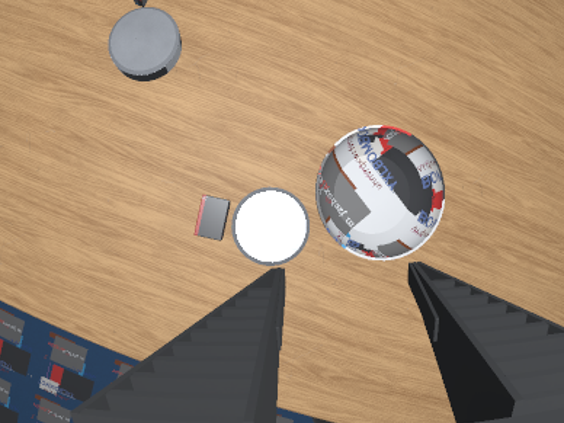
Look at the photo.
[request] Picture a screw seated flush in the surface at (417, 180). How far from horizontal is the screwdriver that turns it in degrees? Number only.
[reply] 45
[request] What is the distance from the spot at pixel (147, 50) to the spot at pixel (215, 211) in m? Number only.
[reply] 0.206
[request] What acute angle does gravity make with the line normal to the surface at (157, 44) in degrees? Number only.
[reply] 0
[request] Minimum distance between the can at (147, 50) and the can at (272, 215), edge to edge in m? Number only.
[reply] 0.176
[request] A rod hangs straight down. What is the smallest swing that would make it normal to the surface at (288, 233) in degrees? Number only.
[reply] 0
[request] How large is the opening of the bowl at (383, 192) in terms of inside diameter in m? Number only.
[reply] 0.145
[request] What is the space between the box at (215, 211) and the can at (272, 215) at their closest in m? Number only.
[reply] 0.006
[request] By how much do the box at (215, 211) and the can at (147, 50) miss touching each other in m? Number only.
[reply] 0.153
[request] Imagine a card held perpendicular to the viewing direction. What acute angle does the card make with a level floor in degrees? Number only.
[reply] 6
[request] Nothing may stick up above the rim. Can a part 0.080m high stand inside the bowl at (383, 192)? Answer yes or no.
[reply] No
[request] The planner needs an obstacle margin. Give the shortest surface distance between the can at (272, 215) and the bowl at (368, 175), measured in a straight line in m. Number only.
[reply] 0.020
